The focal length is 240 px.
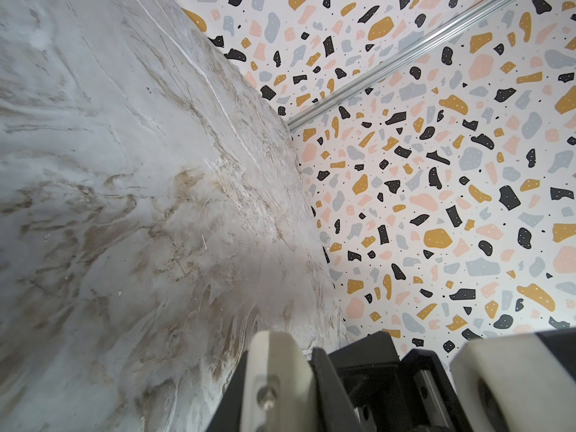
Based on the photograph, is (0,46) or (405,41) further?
(405,41)

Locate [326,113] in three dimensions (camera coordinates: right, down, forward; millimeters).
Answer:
(126, -319, 834)

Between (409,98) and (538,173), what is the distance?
1.186ft

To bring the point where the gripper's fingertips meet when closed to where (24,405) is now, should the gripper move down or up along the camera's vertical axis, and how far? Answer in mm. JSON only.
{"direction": "down", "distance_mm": 41}

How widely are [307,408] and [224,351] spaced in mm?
223

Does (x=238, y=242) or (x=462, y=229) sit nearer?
(x=238, y=242)

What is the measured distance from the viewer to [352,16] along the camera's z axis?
590 millimetres

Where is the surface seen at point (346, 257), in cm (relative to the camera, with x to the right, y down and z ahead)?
(18.1, 12.5, 76.2)

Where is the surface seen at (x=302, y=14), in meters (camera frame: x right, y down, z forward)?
(0.030, -0.411, 0.552)

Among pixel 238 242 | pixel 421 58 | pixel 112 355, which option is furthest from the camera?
pixel 421 58

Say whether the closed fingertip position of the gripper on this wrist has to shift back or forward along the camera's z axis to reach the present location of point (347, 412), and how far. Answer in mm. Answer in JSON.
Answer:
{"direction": "back", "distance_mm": 28}

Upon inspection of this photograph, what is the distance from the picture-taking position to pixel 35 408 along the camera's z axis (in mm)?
125

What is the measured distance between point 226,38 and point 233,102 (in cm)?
16.6

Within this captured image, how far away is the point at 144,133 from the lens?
261 mm

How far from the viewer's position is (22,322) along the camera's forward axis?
0.434 ft

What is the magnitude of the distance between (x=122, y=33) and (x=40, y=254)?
0.256 meters

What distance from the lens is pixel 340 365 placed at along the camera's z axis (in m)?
0.138

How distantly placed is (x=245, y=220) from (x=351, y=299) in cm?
49.8

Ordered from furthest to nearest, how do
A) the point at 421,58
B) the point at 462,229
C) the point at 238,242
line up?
the point at 421,58 > the point at 462,229 > the point at 238,242

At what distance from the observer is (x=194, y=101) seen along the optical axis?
14.46 inches

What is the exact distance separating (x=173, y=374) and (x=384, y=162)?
730mm

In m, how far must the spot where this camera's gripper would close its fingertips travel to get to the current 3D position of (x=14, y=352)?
0.153

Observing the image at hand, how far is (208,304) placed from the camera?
0.850 ft

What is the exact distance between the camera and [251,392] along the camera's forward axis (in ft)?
0.213

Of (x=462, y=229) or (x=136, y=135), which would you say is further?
(x=462, y=229)

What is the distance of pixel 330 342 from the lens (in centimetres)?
53.8

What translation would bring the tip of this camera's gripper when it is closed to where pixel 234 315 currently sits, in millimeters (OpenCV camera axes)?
(-63, 60, 200)
